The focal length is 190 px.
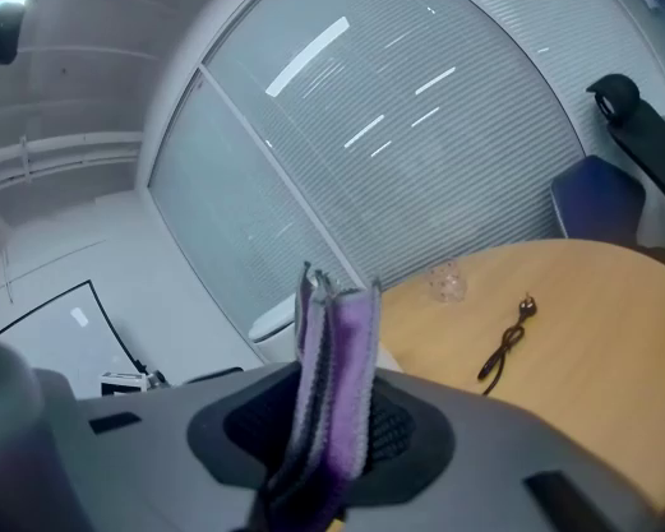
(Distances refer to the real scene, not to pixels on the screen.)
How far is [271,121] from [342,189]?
1.473ft

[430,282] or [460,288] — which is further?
[430,282]

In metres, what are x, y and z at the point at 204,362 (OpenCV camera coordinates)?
(-0.903, 0.694, 1.130)

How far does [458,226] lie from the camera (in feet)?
2.02

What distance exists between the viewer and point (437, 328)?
1.280ft

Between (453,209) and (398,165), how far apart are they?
24.9 centimetres

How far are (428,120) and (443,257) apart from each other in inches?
19.26

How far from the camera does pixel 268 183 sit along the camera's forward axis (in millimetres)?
814

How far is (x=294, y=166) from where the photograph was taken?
2.459ft

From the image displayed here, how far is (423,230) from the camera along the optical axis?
2.201 feet

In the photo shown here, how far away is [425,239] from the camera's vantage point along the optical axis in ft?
2.23

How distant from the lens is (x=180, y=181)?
39.85 inches

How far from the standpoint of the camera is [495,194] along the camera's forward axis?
0.53m

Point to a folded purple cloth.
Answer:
(333, 385)

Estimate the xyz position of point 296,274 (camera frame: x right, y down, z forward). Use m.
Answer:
(-0.177, 0.045, 0.943)

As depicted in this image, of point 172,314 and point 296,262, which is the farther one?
point 172,314

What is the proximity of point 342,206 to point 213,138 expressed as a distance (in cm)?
81.4

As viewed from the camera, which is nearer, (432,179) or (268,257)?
(432,179)
